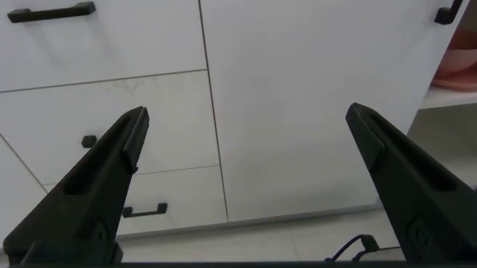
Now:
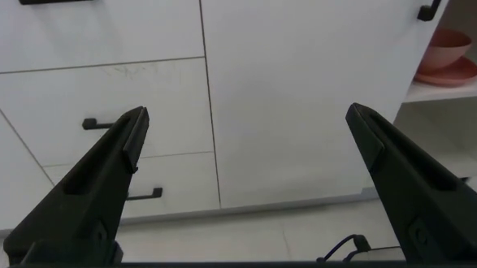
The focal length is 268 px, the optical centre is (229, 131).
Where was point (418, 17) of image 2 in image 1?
[436, 20]
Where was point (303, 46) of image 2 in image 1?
[311, 55]
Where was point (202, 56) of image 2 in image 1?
[205, 69]
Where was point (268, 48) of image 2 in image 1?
[274, 58]
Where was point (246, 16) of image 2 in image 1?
[250, 26]
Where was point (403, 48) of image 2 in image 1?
[419, 53]
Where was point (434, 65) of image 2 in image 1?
[452, 69]
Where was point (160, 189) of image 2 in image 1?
[165, 204]
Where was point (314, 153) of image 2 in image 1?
[324, 165]
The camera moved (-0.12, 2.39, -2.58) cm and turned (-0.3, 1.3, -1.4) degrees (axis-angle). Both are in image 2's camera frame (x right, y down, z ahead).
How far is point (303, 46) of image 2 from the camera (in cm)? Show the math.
Match in image 1: (311, 55)
Lens distortion: small
Corrected for the turn = (311, 55) rotated by (0.3, -1.3, 1.4) degrees = (306, 56)
Shift in y = 56 − 46 = 10 px
Pixels from centre = 56 − 131 = -75 px
Depth = (focal length × move down − pixels from centre × move ahead) ÷ shift = (268 × 2.39 − (-75) × (-2.58)) ÷ 10 = (640.52 − 193.5) ÷ 10 = 447.02 ÷ 10 = 44.7 cm
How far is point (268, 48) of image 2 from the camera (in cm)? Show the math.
Match in image 1: (274, 58)
Lens distortion: small
Corrected for the turn = (274, 58) rotated by (0.3, -1.3, 1.4) degrees = (270, 58)
Shift in y = 58 − 48 = 10 px
Pixels from centre = 58 − 131 = -73 px
Depth = (focal length × move down − pixels from centre × move ahead) ÷ shift = (268 × 2.39 − (-73) × (-2.58)) ÷ 10 = (640.52 − 188.34) ÷ 10 = 452.18 ÷ 10 = 45.2 cm
